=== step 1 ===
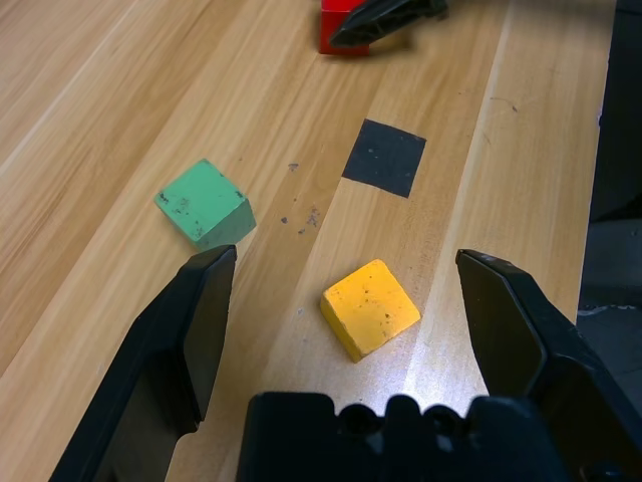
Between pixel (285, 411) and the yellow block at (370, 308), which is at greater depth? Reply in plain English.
That would be the yellow block at (370, 308).

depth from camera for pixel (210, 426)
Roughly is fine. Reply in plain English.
It's 22 centimeters away.

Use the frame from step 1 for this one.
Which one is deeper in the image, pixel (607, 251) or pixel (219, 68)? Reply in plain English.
Pixel (607, 251), I'd say.

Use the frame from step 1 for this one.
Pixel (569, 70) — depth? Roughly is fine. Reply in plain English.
I'd say 32 centimeters.

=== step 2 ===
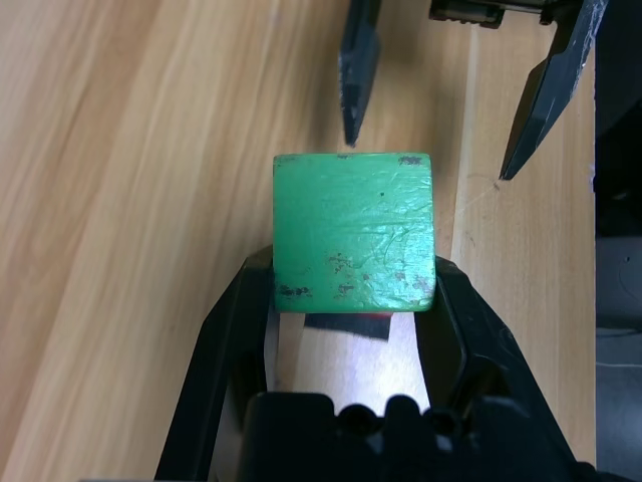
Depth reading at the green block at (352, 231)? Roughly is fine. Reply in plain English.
It's about 9 centimeters away.

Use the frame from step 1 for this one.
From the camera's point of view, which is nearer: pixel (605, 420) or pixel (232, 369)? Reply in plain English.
Pixel (605, 420) is closer to the camera.

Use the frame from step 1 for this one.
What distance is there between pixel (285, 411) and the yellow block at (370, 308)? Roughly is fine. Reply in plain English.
The distance is about 15 centimeters.

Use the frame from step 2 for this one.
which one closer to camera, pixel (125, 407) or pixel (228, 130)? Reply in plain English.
That would be pixel (125, 407).

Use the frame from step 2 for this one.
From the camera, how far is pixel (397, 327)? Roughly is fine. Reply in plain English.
The camera is 23 centimeters from pixel (397, 327).

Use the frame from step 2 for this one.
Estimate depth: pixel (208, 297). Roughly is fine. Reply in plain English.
About 23 centimeters.

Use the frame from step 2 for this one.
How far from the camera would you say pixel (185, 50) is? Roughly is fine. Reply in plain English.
About 27 centimeters.

